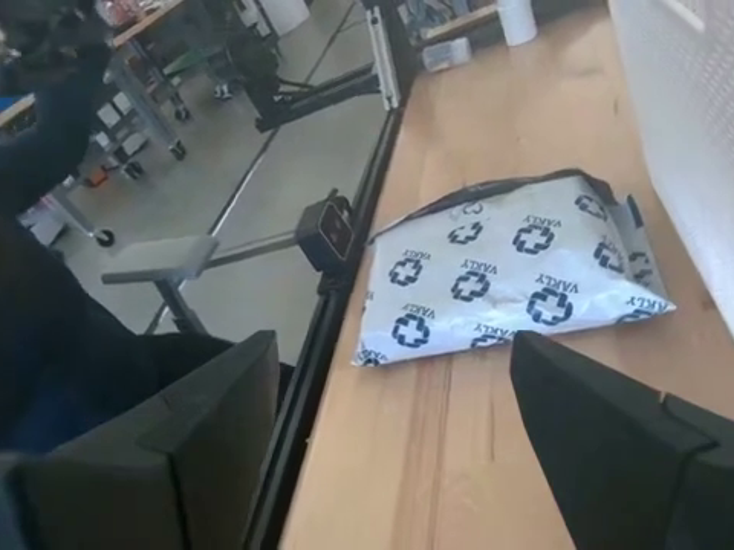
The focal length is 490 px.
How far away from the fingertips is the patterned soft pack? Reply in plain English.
That's about 8.3in.
